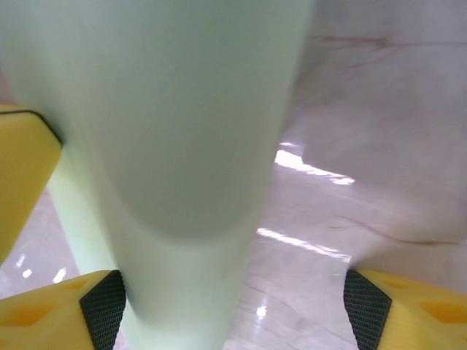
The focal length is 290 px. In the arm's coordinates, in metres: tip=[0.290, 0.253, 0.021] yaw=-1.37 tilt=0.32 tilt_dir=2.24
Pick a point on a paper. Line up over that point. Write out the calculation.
Paper: at (175, 146)
Spot straight below the gripper: (242, 259)
Gap right in the image ≈ -0.018 m
Gap up in the image ≈ 0.045 m
Image right, in the arm's axes = (cos(yaw), sin(yaw)) = (cos(-1.37), sin(-1.37)) = (0.199, -0.980)
Image up, in the arm's axes = (-sin(yaw), cos(yaw)) = (0.980, 0.199)
Move = gap right * image right + gap up * image up = -0.018 * (0.199, -0.980) + 0.045 * (0.980, 0.199) = (0.041, 0.027) m
Target = tip + move = (0.290, 0.253) + (0.041, 0.027) = (0.331, 0.280) m
Distance to move = sqrt(0.041^2 + 0.027^2) = 0.049 m
Lined up already (within 0.02 m)? 0.049 >= 0.02, so no
